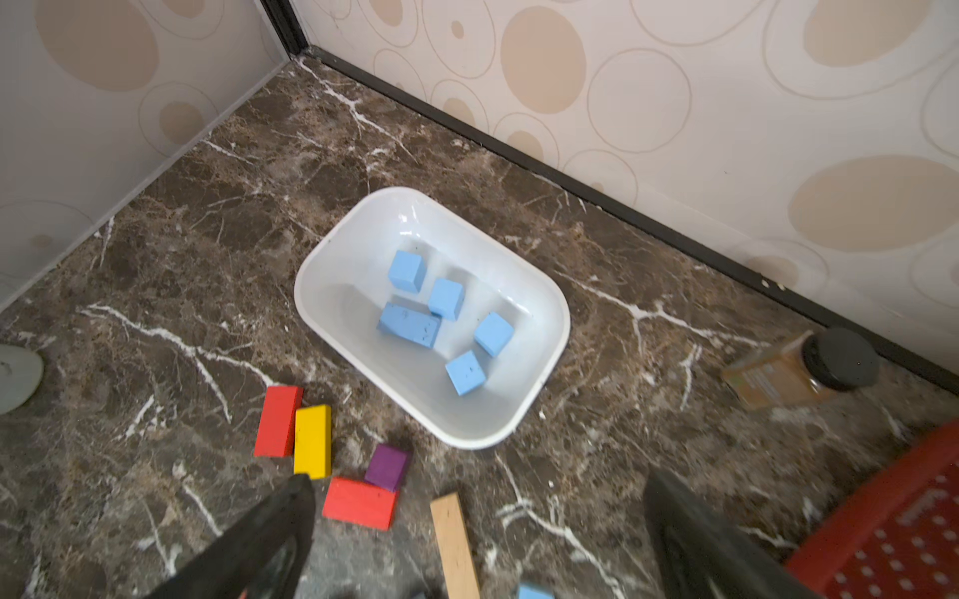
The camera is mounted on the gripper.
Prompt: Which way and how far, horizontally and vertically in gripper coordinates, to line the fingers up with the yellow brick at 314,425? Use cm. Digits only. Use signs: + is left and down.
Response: (15.7, 15.7)

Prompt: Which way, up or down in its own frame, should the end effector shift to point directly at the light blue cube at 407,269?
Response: down

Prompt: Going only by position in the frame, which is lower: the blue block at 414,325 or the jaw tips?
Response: the jaw tips

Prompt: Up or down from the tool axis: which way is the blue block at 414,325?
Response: down

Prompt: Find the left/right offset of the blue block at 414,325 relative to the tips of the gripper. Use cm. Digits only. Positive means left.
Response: 6.8

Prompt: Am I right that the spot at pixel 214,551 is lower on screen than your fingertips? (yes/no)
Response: yes

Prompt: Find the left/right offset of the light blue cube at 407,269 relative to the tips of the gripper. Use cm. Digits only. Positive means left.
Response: 7.7

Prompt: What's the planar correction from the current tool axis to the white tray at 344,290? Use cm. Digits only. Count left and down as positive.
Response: (15.4, 7.5)

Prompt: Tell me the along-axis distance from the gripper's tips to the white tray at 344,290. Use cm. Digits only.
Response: 28.0

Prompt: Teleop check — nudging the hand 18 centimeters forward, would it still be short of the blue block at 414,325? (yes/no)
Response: yes

